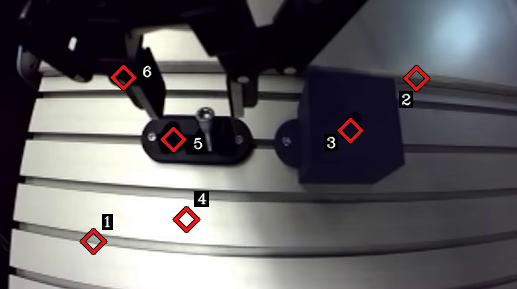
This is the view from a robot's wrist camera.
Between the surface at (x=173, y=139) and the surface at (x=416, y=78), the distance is 262mm.
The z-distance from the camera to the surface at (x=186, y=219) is 293mm.
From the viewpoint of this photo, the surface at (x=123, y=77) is 131mm away.
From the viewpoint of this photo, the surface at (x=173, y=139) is 290mm away.
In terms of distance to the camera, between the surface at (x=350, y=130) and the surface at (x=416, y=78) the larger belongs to the surface at (x=416, y=78).
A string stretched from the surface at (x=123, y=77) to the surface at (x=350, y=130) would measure 174mm.
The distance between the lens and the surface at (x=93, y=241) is 291mm.
